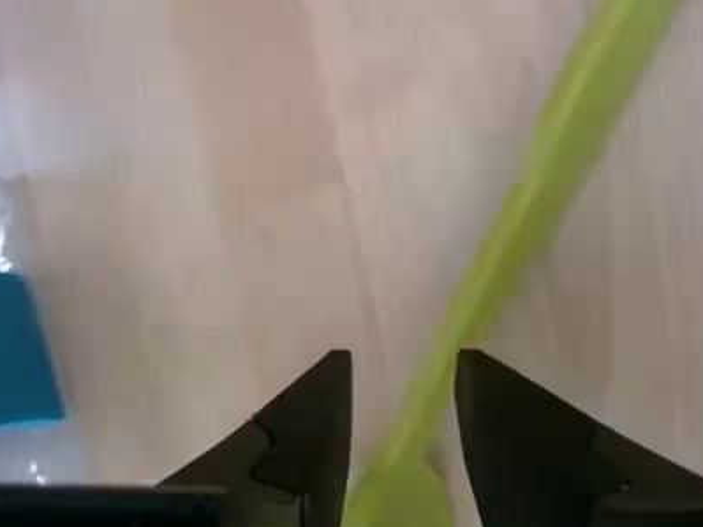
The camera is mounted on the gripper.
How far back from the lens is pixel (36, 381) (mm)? Approx. 215 mm
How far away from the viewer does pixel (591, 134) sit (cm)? Approx. 12.9 cm
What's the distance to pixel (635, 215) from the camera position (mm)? Approx. 127 mm
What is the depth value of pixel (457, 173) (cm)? Approx. 14.5 cm
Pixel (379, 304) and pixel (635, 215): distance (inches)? Approx. 2.6 in
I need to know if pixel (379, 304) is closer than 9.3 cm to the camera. No
